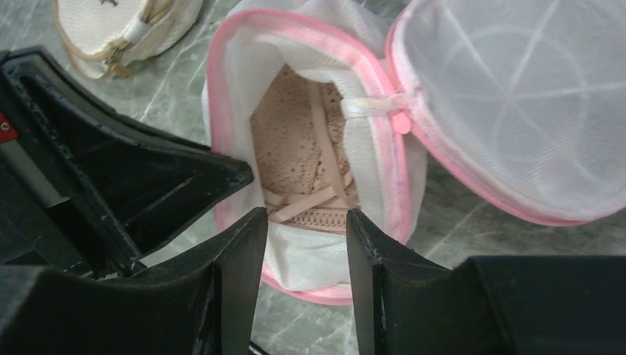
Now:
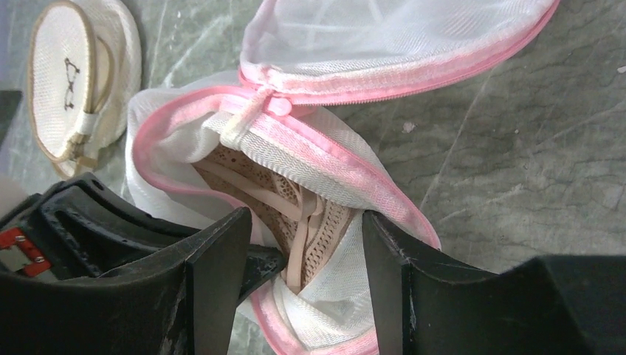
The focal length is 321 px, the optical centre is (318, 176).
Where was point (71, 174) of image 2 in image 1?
[96, 75]
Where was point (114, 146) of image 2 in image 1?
[149, 61]
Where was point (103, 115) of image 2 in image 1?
[156, 29]
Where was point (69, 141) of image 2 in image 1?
[110, 44]
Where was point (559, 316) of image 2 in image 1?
on the gripper
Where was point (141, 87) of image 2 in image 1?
[199, 10]
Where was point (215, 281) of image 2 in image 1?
on the gripper
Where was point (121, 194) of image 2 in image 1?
[145, 113]
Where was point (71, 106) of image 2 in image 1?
[114, 3]
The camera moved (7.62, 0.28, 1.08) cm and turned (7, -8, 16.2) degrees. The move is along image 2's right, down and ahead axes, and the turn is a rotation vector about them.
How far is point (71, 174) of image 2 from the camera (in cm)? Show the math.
In image 1: (96, 75)
Lens distortion: small
With the camera's turn undone = (96, 75) rotated by (-7, 8, -16.2) degrees = (148, 175)
Shift in x = 148 − 71 = 77 px
Pixels from centre = 148 − 318 = -170 px
Depth = (focal length × move right − pixels from centre × move ahead) ÷ shift = (321 × 7.62 − (-170) × 1.08) ÷ 77 = (2446.02 − (-183.6)) ÷ 77 = 2629.62 ÷ 77 = 34.2 cm
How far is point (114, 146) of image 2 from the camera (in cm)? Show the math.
In image 1: (149, 61)
Lens distortion: small
With the camera's turn undone = (149, 61) rotated by (-7, 8, -16.2) degrees = (188, 149)
Shift in x = 188 − 114 = 74 px
Pixels from centre = 188 − 318 = -130 px
Depth = (focal length × move right − pixels from centre × move ahead) ÷ shift = (321 × 7.62 − (-130) × 1.08) ÷ 74 = (2446.02 − (-140.4)) ÷ 74 = 2586.42 ÷ 74 = 35.0 cm
